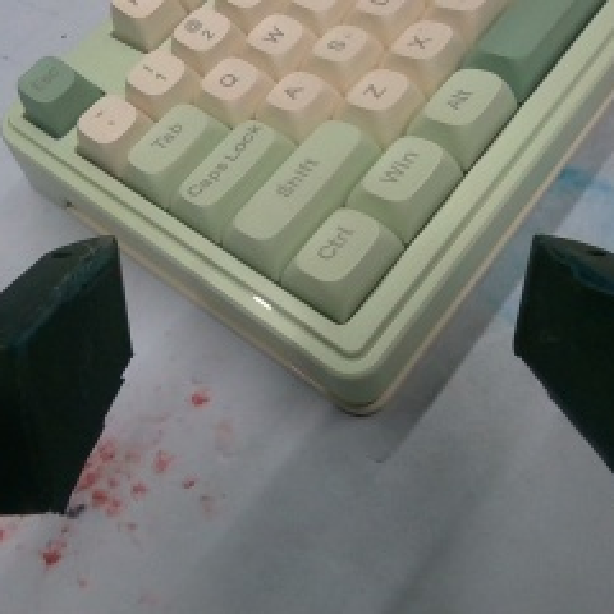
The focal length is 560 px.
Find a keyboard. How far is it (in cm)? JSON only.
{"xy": [310, 147], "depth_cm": 13.1}
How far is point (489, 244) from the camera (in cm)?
12.9
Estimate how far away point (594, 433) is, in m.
0.086
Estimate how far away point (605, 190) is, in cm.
14.0
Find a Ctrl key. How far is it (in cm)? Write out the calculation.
Pixel: (349, 254)
Endpoints: (310, 303), (374, 221)
Apparent size = sqrt((374 - 310)^2 + (303 - 221)^2) = 104 px
Real size: about 2.2 cm
Distance from the camera = focal length * real size / apparent size = 560 * 2.2 / 104 = 11.8 cm
